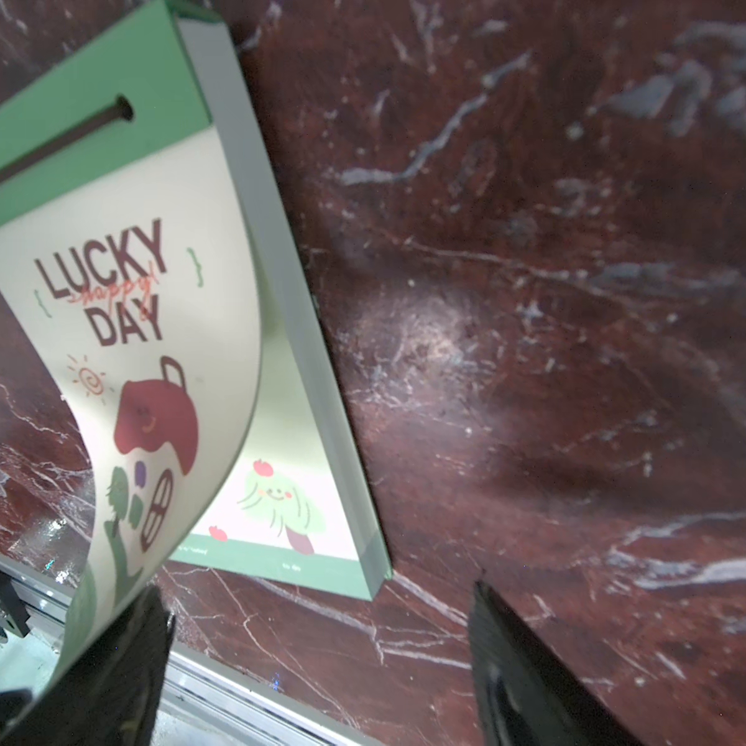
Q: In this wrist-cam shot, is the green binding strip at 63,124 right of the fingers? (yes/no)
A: no
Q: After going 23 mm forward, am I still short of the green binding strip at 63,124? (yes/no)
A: yes
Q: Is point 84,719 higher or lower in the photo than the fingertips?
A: lower
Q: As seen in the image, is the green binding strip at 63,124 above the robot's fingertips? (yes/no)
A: yes
